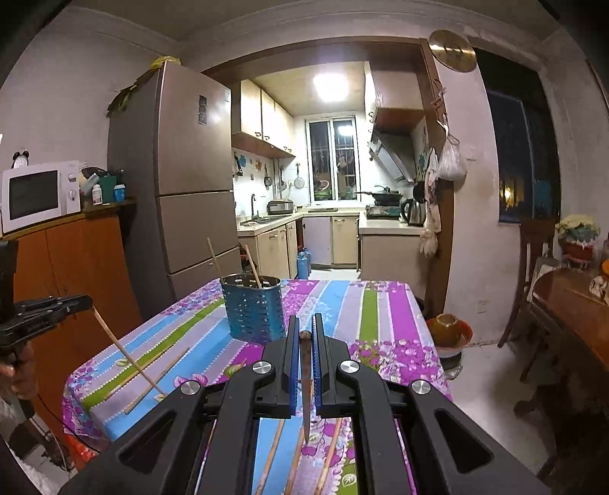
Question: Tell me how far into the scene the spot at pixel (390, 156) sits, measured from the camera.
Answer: 195 centimeters.

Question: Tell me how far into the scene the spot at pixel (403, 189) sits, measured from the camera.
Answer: 245 centimeters.

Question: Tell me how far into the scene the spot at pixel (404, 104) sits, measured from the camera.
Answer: 129 centimeters.

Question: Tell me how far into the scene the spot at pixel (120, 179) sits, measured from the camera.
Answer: 90 centimeters.

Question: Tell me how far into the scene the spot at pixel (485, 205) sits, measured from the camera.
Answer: 109 centimeters.

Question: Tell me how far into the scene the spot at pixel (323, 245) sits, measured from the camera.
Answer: 320 centimeters.

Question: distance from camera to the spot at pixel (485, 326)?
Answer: 127 centimeters.

